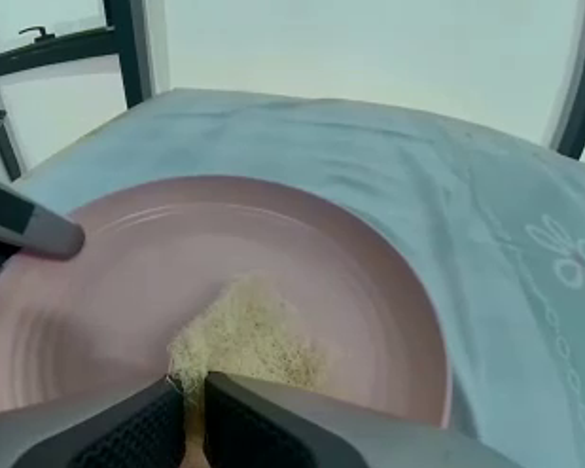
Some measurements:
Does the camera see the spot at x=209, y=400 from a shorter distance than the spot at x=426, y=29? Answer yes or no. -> Yes
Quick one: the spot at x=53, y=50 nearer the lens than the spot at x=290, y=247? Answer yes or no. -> No
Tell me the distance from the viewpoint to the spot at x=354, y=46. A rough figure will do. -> About 86 centimetres
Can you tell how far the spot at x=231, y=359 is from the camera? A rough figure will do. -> About 12 centimetres
